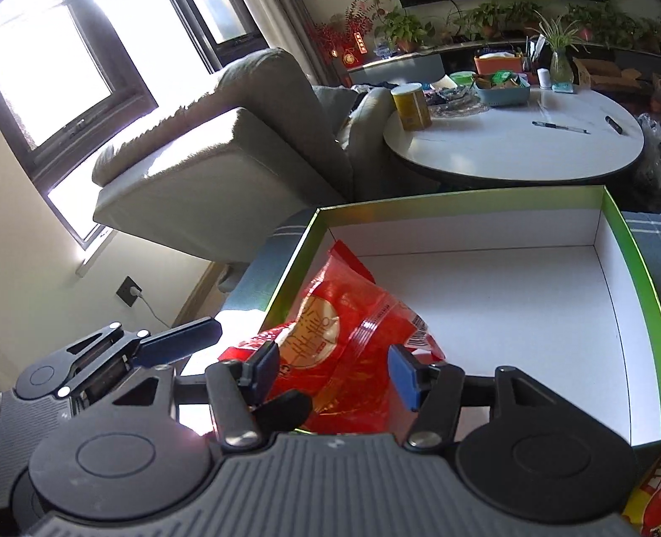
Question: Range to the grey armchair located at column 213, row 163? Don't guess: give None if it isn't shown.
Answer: 40 centimeters

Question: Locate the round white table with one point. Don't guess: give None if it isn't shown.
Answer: column 519, row 137

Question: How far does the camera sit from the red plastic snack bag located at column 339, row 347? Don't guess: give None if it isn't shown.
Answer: 17 centimeters

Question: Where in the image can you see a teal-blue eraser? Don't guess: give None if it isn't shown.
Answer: None

